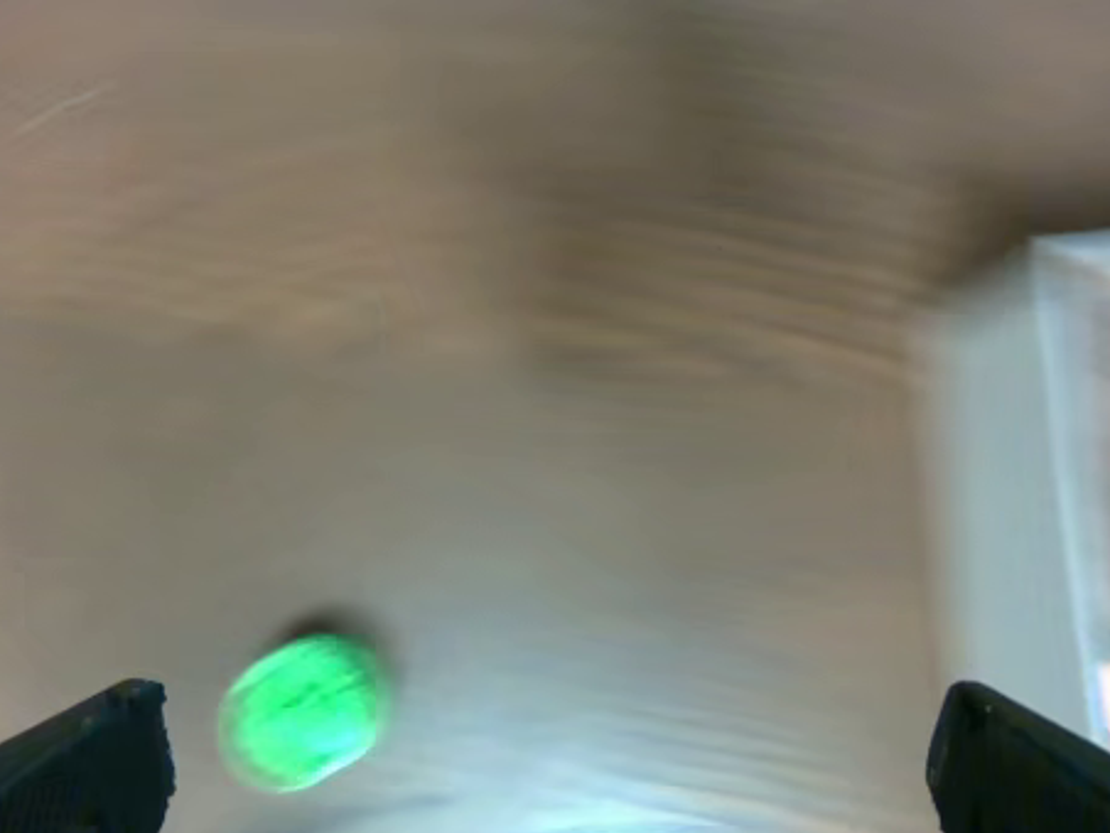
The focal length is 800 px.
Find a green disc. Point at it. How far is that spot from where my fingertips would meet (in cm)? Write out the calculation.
Where the fingertips would meet: at (530, 726), depth ~ 9.5 cm
Green disc: at (300, 716), depth ~ 30.0 cm
Forward = object depth - fingertip depth = 30.0 - 9.5 = 20.5 cm
Right of the fingertips ~ -8.8 cm
Down from the fingertips ~ 6.9 cm
Total distance = sqrt(forward**2 + right**2 + down**2) = sqrt(20.5**2 + (-8.8)**2 + 6.9**2) = 23.4 cm
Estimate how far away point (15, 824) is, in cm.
7.1
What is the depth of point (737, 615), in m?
0.322
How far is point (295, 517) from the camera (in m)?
0.333
